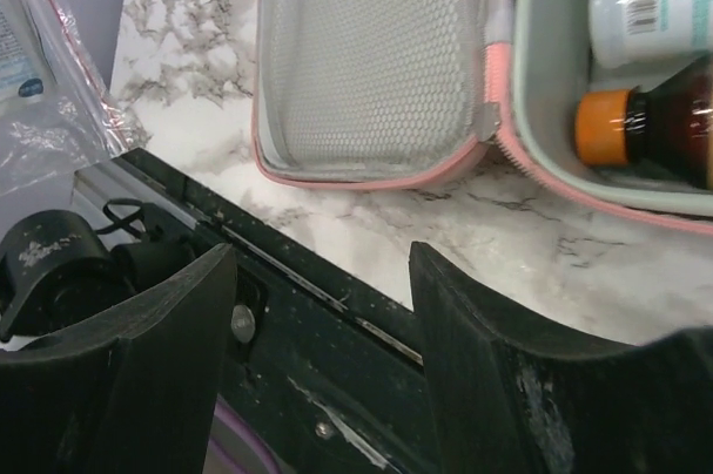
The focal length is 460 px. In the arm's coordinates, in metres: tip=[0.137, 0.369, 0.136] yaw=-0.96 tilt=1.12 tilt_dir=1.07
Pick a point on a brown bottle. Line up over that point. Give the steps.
Brown bottle: pixel (625, 127)
Going straight down, the gripper lands at: (487, 242)
Error right in the image: about 0.073 m
Error up in the image: about 0.043 m
Image right, in the arm's axes = (cos(yaw), sin(yaw)) = (cos(-0.96), sin(-0.96)) = (0.574, -0.819)
Image up, in the arm's axes = (-sin(yaw), cos(yaw)) = (0.819, 0.574)
Move = error right * image right + error up * image up = 0.073 * (0.574, -0.819) + 0.043 * (0.819, 0.574) = (0.077, -0.035) m
Target = tip + move = (0.137, 0.369) + (0.077, -0.035) = (0.214, 0.334) m
Distance to move = sqrt(0.077^2 + (-0.035)^2) = 0.085 m
Lined up before moving (within 0.02 m)? 0.085 >= 0.02, so no
